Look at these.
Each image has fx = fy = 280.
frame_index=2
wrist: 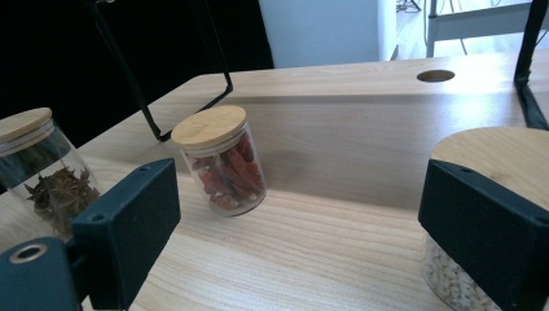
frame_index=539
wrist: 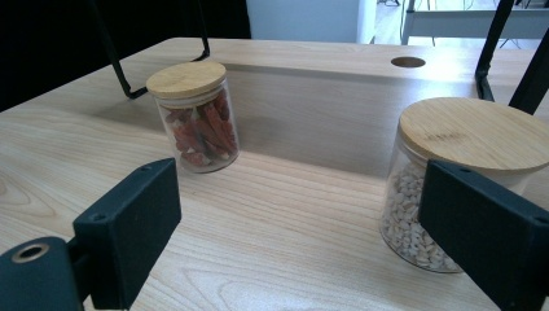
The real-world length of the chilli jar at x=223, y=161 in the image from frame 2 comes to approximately 4.1 in.
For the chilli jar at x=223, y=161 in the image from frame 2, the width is 2.4 in.
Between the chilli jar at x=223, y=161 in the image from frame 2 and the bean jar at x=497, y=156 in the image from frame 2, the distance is 7.2 in.
